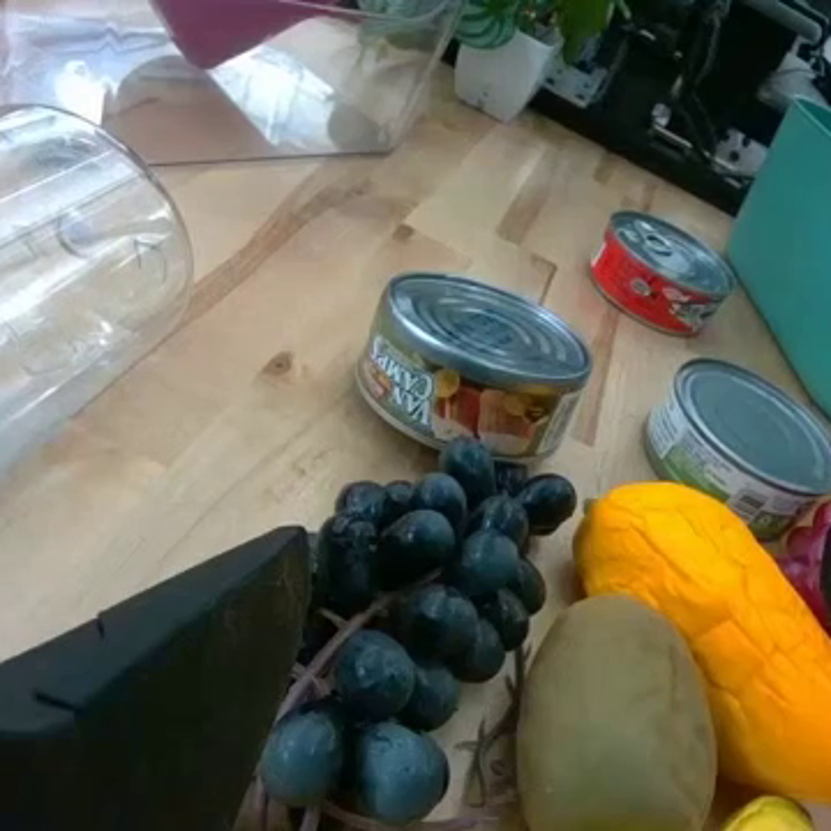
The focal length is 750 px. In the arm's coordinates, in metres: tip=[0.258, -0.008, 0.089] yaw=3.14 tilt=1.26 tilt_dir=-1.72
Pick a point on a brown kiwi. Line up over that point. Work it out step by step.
Brown kiwi: at (615, 714)
Spot straight below the gripper: (413, 764)
Gap right in the picture ≈ 0.046 m
Gap up in the picture ≈ 0.019 m
Picture right, in the arm's axes = (cos(yaw), sin(yaw)) = (cos(3.14), sin(3.14)) = (-1.000, 0.002)
Picture up, in the arm's axes = (-sin(yaw), cos(yaw)) = (-0.002, -1.000)
Move = gap right · picture right + gap up · picture up = 0.046 · (-1.000, 0.002) + 0.019 · (-0.002, -1.000) = (-0.046, -0.019) m
Target = tip + move = (0.258, -0.008) + (-0.046, -0.019) = (0.212, -0.027) m
Distance to move = √((-0.046)² + (-0.019)²) = 0.050 m
Lined up to begin with (within 0.02 m)? 0.050 ≥ 0.02, so no
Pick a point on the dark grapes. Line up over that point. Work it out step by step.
Dark grapes: at (418, 612)
Spot straight below the gripper: (413, 764)
Gap right in the picture ≈ -0.002 m
Gap up in the picture ≈ 0.037 m
Picture right, in the arm's axes = (cos(yaw), sin(yaw)) = (cos(3.14), sin(3.14)) = (-1.000, 0.002)
Picture up, in the arm's axes = (-sin(yaw), cos(yaw)) = (-0.002, -1.000)
Move = gap right · picture right + gap up · picture up = -0.002 · (-1.000, 0.002) + 0.037 · (-0.002, -1.000) = (0.002, -0.037) m
Target = tip + move = (0.258, -0.008) + (0.002, -0.037) = (0.260, -0.045) m
Distance to move = √(0.002² + (-0.037)²) = 0.037 m
Lined up to begin with (within 0.02 m)? 0.037 ≥ 0.02, so no
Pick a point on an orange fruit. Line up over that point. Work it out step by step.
Orange fruit: at (742, 635)
Spot straight below the gripper: (413, 764)
Gap right in the picture ≈ 0.090 m
Gap up in the picture ≈ 0.052 m
Picture right, in the arm's axes = (cos(yaw), sin(yaw)) = (cos(3.14), sin(3.14)) = (-1.000, 0.002)
Picture up, in the arm's axes = (-sin(yaw), cos(yaw)) = (-0.002, -1.000)
Move = gap right · picture right + gap up · picture up = 0.090 · (-1.000, 0.002) + 0.052 · (-0.002, -1.000) = (-0.090, -0.052) m
Target = tip + move = (0.258, -0.008) + (-0.090, -0.052) = (0.168, -0.060) m
Distance to move = √((-0.090)² + (-0.052)²) = 0.104 m
Lined up to begin with (within 0.02 m)? 0.104 ≥ 0.02, so no
